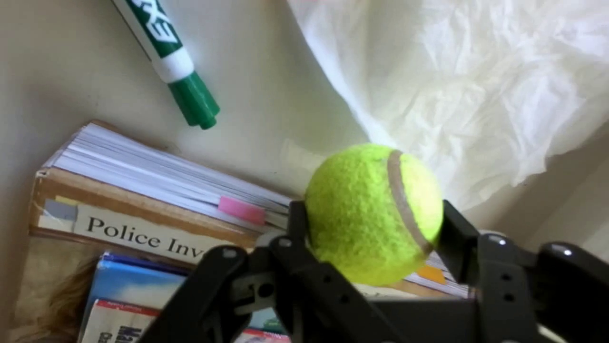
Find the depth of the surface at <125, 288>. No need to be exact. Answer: 0.17 m
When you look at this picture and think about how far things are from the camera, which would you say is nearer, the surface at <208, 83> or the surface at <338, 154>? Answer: the surface at <338, 154>
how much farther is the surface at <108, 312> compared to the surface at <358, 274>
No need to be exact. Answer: 0.04 m
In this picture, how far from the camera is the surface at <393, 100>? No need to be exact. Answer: 0.20 m
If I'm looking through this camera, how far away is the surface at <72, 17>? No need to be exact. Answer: 0.16 m
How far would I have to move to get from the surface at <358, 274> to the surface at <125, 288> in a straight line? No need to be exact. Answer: 0.12 m
